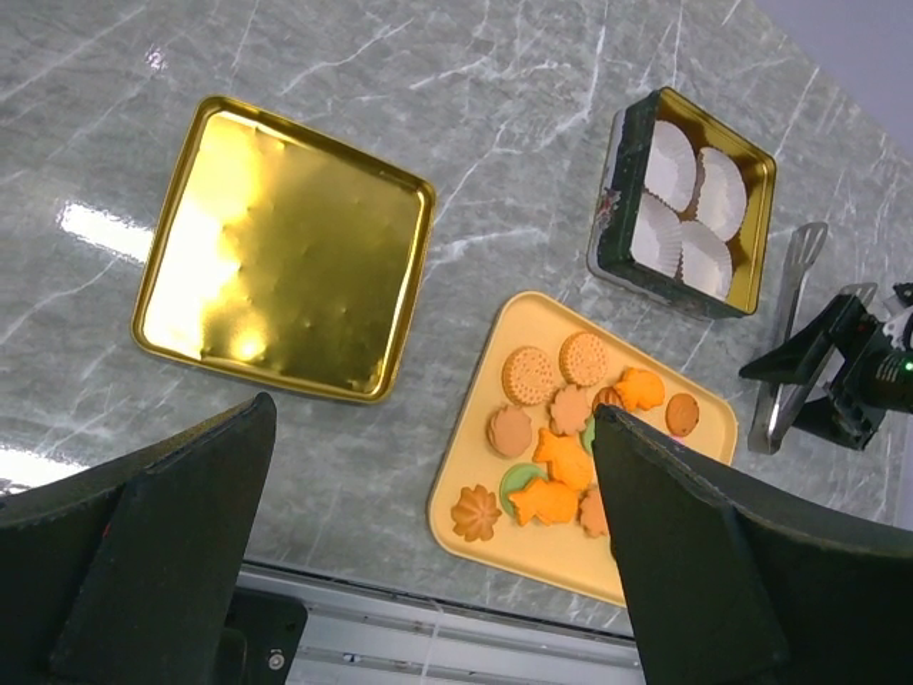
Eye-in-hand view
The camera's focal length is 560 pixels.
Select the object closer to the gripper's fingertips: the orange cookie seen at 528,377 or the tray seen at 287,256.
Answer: tray
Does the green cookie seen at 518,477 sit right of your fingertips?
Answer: Yes.
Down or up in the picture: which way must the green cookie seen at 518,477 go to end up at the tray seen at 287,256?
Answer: up
